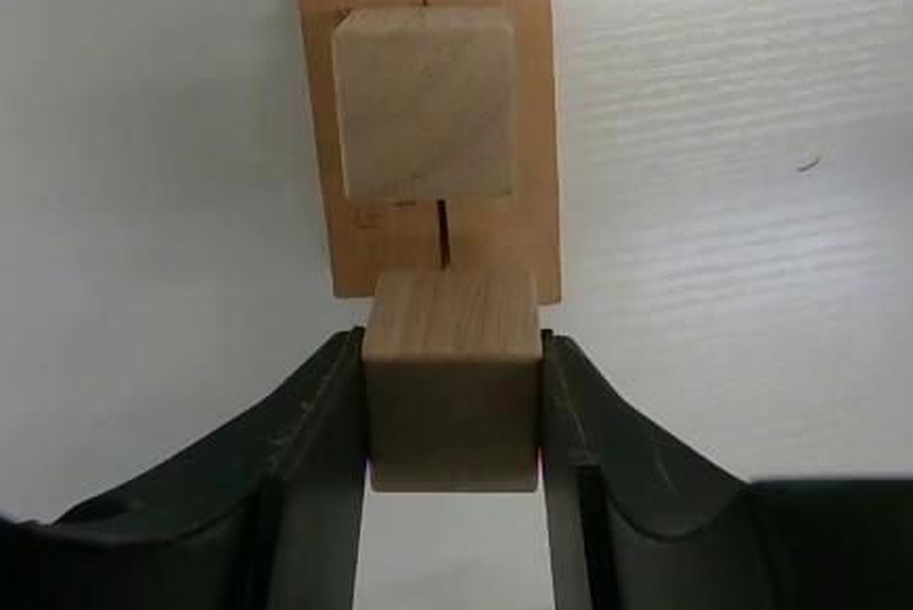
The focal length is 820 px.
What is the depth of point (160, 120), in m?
0.182
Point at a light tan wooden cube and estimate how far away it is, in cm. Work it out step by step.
Pixel: (453, 424)
Edges: (452, 269), (452, 491)
Apparent size = 491 - 269 = 222 px
Physical size ≈ 3.9 cm
Distance = focal length * physical size / apparent size = 820 * 3.9 / 222 = 14.4 cm
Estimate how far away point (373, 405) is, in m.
0.133
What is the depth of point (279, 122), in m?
0.183
